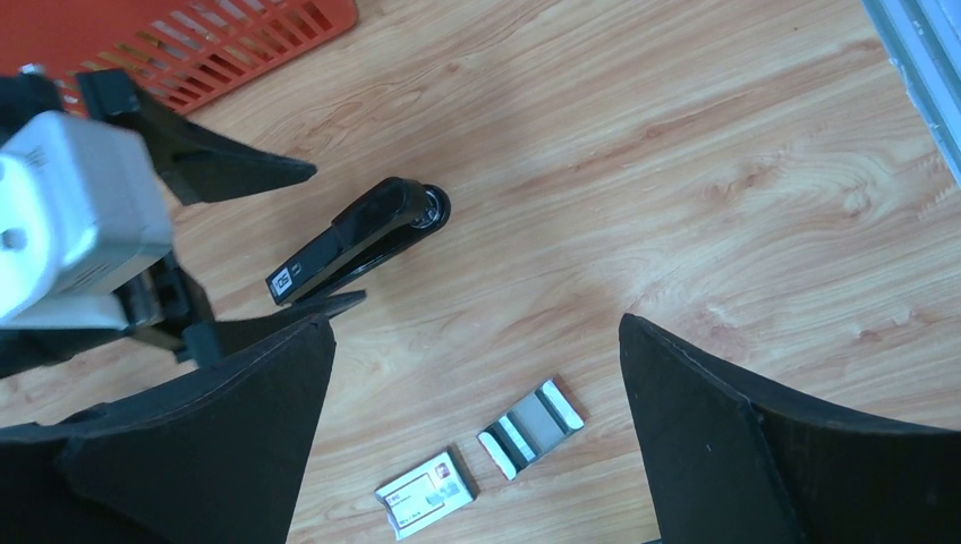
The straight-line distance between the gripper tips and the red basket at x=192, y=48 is 34 cm.
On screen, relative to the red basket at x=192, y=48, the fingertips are lower.
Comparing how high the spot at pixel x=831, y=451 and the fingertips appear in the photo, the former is lower.
